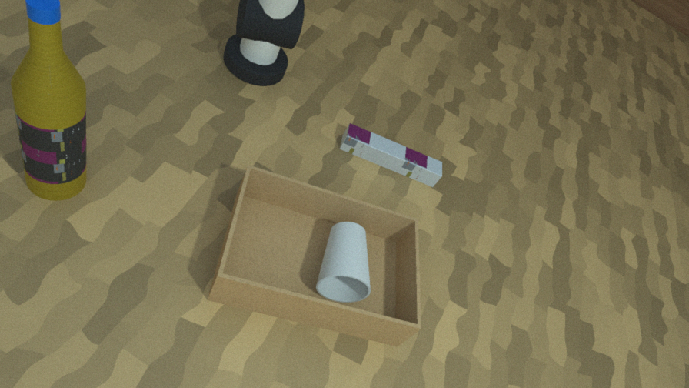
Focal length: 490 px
Between the cup at (345, 262) and the bottle at (50, 108), the object deeper in the scene is the cup.
The box at (391, 155) sits 97.2 cm from the camera.
The box at (391, 155) lies at a distance from the surface at (345, 248) of about 29.0 cm.
The scene depth at the surface at (345, 248) is 74.7 cm.
As far as I can tell, the surface at (504, 115) is 129.7 cm from the camera.
The distance from the cup at (345, 262) to the surface at (596, 349) is 55.0 cm.
The surface at (363, 148) lies at roughly 97.0 cm from the camera.
The actual distance between the surface at (363, 148) and the bottle at (50, 108) is close to 55.2 cm.
